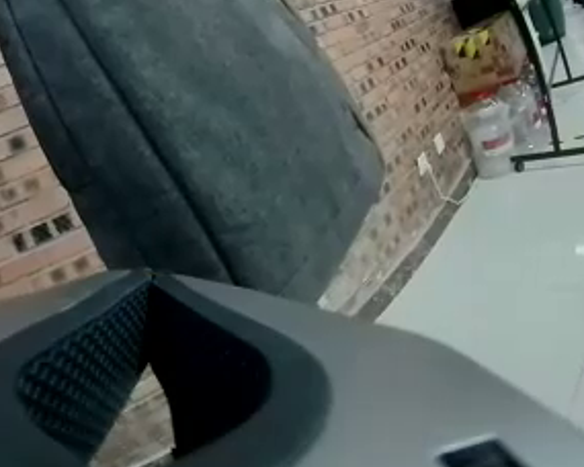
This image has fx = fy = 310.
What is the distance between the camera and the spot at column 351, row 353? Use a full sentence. The camera is separated from the spot at column 351, row 353 by 83 millimetres.
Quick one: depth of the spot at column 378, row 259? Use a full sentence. The spot at column 378, row 259 appears at a camera distance of 1442 millimetres.
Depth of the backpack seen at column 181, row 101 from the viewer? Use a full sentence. Along the camera's viewing axis, the backpack seen at column 181, row 101 is 156 millimetres out.
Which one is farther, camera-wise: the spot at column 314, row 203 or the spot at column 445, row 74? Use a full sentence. Of the spot at column 314, row 203 and the spot at column 445, row 74, the one farther from the camera is the spot at column 445, row 74.
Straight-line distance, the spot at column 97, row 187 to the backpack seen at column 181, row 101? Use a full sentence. The distance separating the spot at column 97, row 187 and the backpack seen at column 181, row 101 is roughly 72 millimetres.
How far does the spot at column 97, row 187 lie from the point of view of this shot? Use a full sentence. Measured from the camera, the spot at column 97, row 187 is 156 millimetres away.
